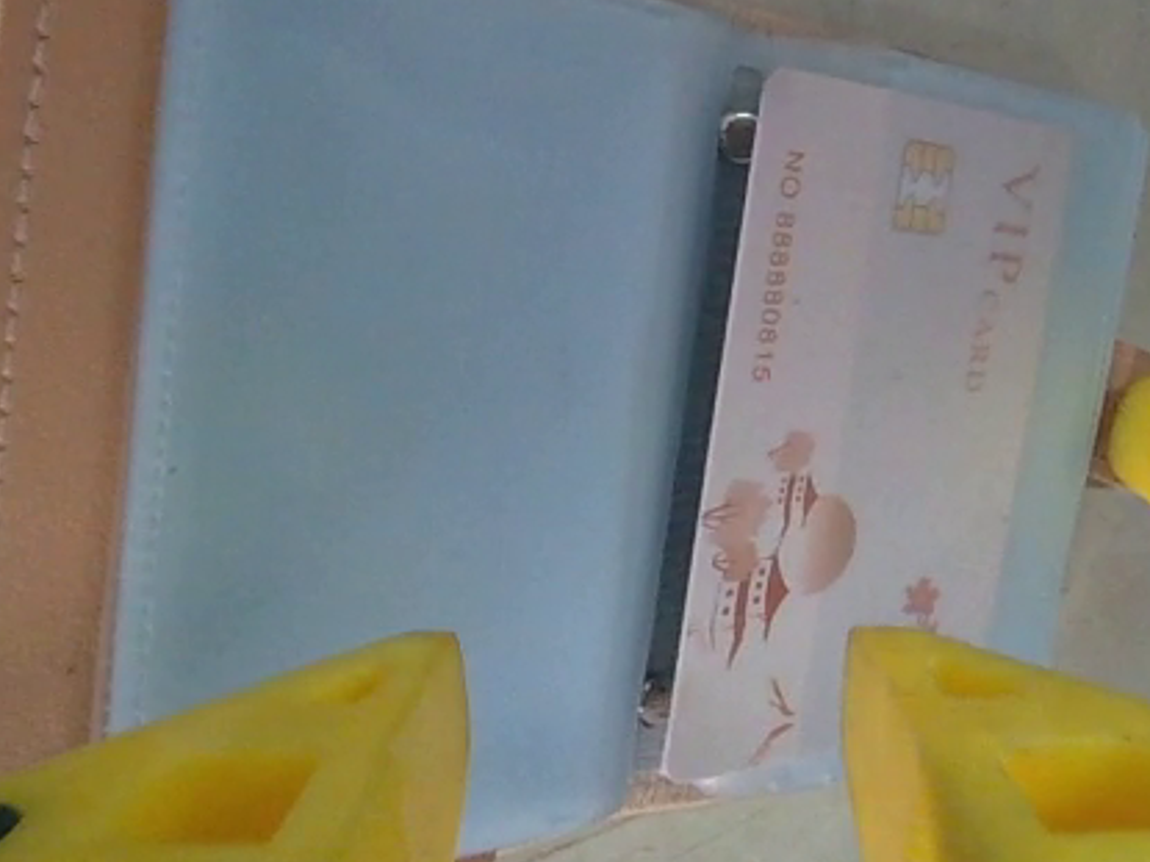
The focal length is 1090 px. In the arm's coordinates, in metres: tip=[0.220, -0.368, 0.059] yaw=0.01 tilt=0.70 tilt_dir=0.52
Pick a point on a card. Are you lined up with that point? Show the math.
Card: at (901, 214)
Going straight down, the gripper lands at: (492, 578)
Offset right in the image ≈ 0.052 m
Offset up in the image ≈ 0.036 m
Image right, in the arm's axes = (cos(yaw), sin(yaw)) = (cos(0.01), sin(0.01)) = (1.000, 0.010)
Image up, in the arm's axes = (-sin(yaw), cos(yaw)) = (-0.010, 1.000)
Move = offset right × image right + offset up × image up = 0.052 × (1.000, 0.010) + 0.036 × (-0.010, 1.000) = (0.052, 0.037) m
New position = tip + move = (0.220, -0.368) + (0.052, 0.037) = (0.272, -0.331) m
Length of the move = √(0.052² + 0.037²) = 0.064 m
Lined up (within 0.02 m)? 0.064 ≥ 0.02, so no
